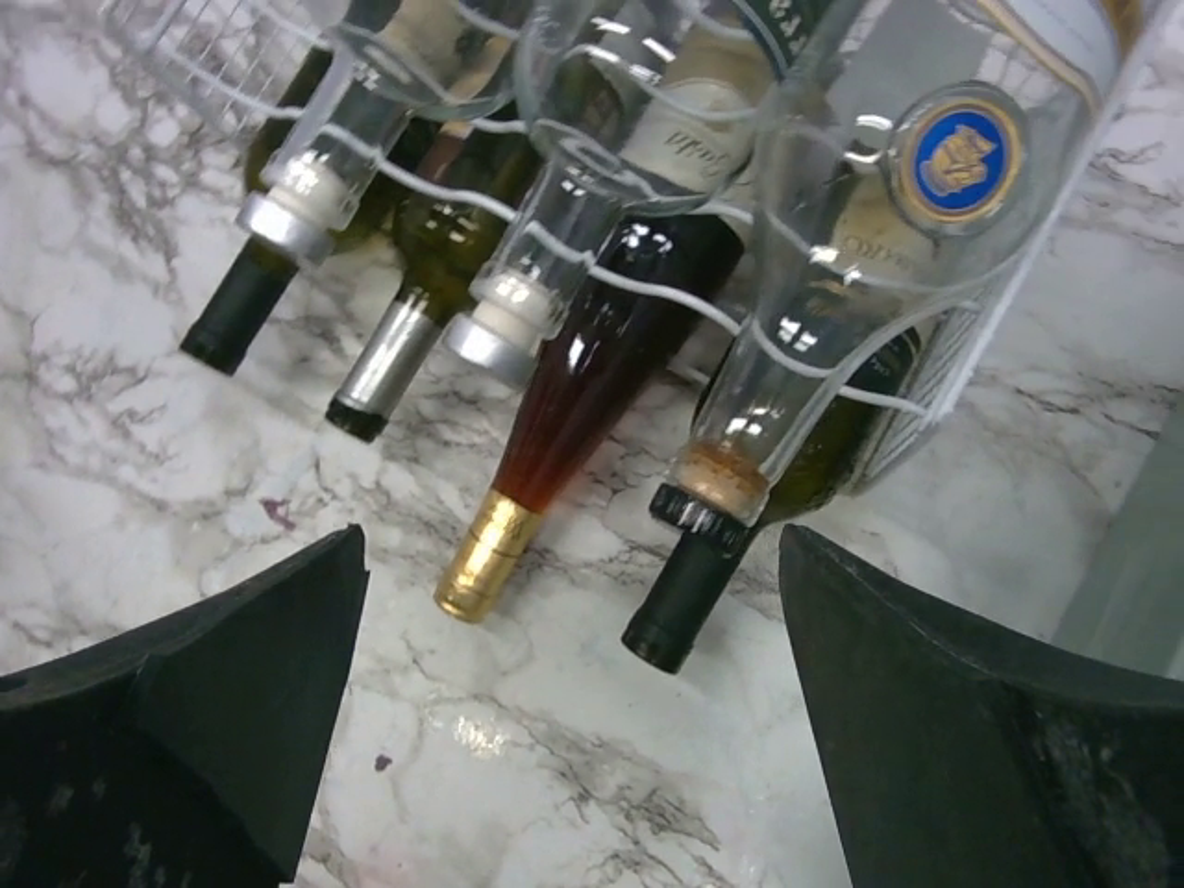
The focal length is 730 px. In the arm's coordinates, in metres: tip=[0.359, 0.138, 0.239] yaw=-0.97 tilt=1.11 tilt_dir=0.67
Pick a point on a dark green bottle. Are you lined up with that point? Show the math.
Dark green bottle: at (689, 587)
Where the gripper would land, going straight down: (646, 587)
Gap right in the image ≈ 0.019 m
Gap up in the image ≈ -0.001 m
Image right, in the arm's axes = (cos(yaw), sin(yaw)) = (cos(-0.97), sin(-0.97)) = (0.565, -0.825)
Image up, in the arm's axes = (-sin(yaw), cos(yaw)) = (0.825, 0.565)
Move = gap right × image right + gap up × image up = 0.019 × (0.565, -0.825) + (-0.001) × (0.825, 0.565) = (0.010, -0.016) m
Goal = tip + move = (0.359, 0.138) + (0.010, -0.016) = (0.369, 0.122) m
Distance to move = √(0.010² + (-0.016)²) = 0.019 m
Lined up (within 0.02 m)? 0.019 < 0.02, so yes
